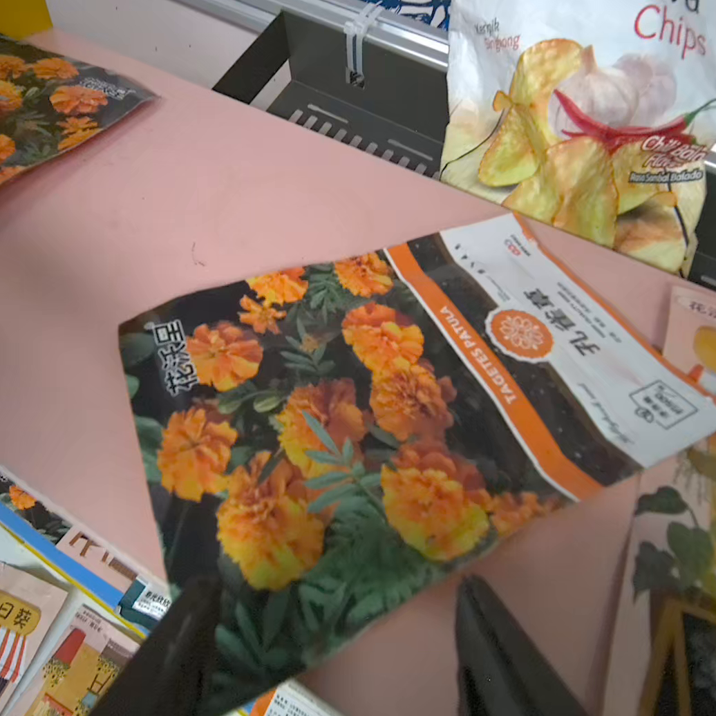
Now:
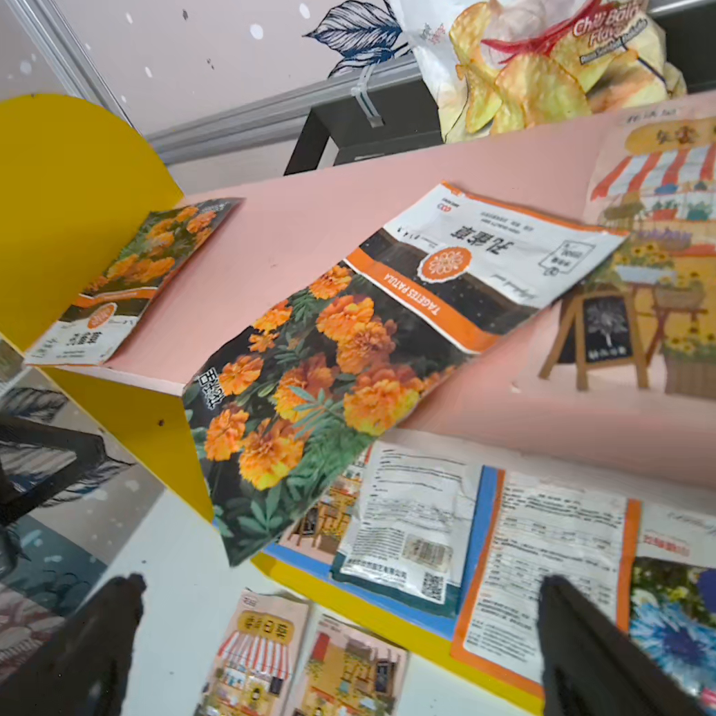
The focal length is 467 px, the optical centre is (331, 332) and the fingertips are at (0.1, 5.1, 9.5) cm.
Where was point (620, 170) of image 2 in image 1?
[695, 376]
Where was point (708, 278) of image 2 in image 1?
out of view
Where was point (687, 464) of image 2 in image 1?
out of view
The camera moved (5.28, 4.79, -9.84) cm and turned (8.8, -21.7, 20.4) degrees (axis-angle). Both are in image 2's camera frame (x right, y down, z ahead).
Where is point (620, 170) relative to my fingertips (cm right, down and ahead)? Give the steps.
In image 1: (695, 376)
Lens distortion: small
Without the rotation = (695, 376) rotated by (-8.8, 21.7, -20.4) degrees = (1131, 245)
Disparity in x = 1131 − 620 = 511 px
Pixels from centre = 1131 − 331 = 800 px
Depth = (focal length × move right − pixels from centre × move ahead) ÷ disparity = (467 × 5.28 − 800 × (-9.84)) ÷ 511 = (2465.76 − (-7872)) ÷ 511 = 10337.76 ÷ 511 = 20.2 cm
Right of the camera ≈ 12.5 cm
Down from the camera ≈ -6.5 cm
From the fingertips = (right, down, depth) − fingertips = (12.5, -6.5, 20.2) − (0.1, 5.1, 9.5) = (12.4, -11.6, 10.7) cm
If I closed now, would that point be between the fingertips? no
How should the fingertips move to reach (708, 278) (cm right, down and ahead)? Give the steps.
In image 1: out of view, so can't triangulate
Estimated depth ≈ 14.7 cm
Right of the camera = (x − centre x) × depth ÷ focal length = (708 − 331) × 14.7 ÷ 467 = 11.9 cm
Down from the camera = (y − centre y) × depth ÷ focal length = (278 − 332) × 14.7 ÷ 467 = -1.7 cm
From the fingertips = (right, down, depth) − fingertips = (11.9, -1.7, 14.7) − (0.1, 5.1, 9.5) = (11.8, -6.8, 5.2) cm
If I closed now, would that point be between the fingertips? no
